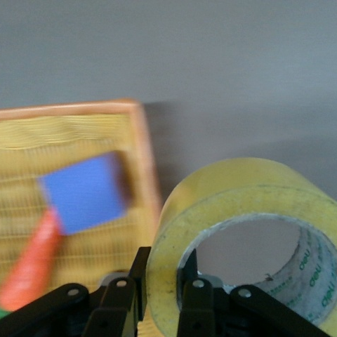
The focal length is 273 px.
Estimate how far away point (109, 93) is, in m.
0.300
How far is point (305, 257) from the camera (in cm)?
17.1
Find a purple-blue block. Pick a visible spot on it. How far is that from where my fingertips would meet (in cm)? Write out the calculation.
Where the fingertips would meet: pixel (166, 274), depth ≈ 16.4 cm
Purple-blue block: pixel (85, 193), depth ≈ 25.0 cm
Forward = object depth − fingertip depth = 25.0 − 16.4 = 8.6 cm
Right of the fingertips ≈ -8.0 cm
Down from the fingertips ≈ -4.2 cm
Distance = √(forward² + right² + down²) = √(8.6² + (-8.0)² + (-4.2)²) = 12.5 cm
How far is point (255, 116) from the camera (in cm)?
30.8
